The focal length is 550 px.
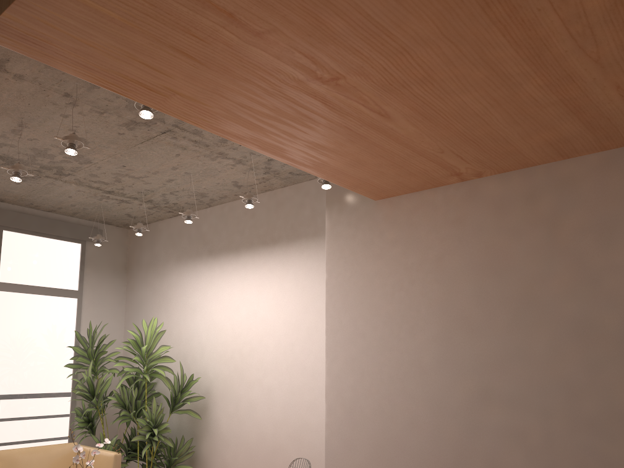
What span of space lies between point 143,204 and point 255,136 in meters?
3.75

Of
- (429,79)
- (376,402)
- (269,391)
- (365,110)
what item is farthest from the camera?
(269,391)

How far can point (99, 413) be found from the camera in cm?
585

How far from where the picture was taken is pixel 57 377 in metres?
6.32

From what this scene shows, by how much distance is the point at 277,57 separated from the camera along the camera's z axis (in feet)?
7.10

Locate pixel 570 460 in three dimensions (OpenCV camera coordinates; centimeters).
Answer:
(138, 121, 282)

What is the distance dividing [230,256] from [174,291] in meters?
1.04

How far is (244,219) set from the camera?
5.93 meters

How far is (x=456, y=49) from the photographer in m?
2.10

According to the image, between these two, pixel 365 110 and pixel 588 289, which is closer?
pixel 365 110

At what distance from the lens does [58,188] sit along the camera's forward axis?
225 inches

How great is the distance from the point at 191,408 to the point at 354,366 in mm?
2881

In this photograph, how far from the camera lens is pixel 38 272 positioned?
20.9ft

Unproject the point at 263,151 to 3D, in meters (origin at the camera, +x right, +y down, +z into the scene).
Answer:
(-0.27, -0.45, 3.09)

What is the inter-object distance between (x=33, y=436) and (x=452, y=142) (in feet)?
18.6

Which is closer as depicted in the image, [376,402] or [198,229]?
[376,402]

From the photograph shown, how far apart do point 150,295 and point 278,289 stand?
2.22 meters

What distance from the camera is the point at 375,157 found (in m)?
3.16

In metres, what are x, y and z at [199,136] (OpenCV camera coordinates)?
(-0.89, -0.76, 4.41)

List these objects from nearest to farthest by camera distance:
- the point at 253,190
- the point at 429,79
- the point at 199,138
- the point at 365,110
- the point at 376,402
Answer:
the point at 429,79 → the point at 365,110 → the point at 376,402 → the point at 199,138 → the point at 253,190

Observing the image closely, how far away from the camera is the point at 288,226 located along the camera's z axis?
548cm

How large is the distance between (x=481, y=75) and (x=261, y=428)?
4.07 m

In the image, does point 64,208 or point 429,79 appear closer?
point 429,79
